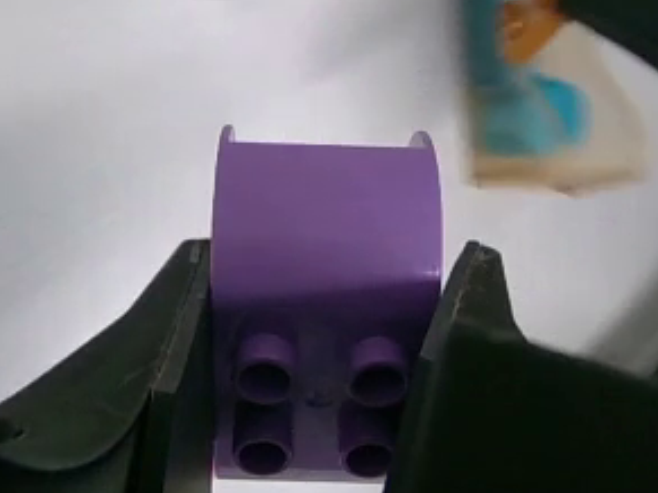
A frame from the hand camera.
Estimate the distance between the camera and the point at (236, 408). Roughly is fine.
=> 13 cm
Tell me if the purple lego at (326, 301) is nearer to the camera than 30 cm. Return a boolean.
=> true
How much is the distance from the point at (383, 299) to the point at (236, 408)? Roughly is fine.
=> 3 cm
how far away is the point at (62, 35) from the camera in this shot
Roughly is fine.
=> 34 cm
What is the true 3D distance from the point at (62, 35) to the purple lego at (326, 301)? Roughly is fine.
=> 26 cm
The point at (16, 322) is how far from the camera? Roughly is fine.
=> 34 cm
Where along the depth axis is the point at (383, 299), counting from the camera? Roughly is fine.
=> 12 cm
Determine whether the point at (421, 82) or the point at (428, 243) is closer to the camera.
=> the point at (428, 243)
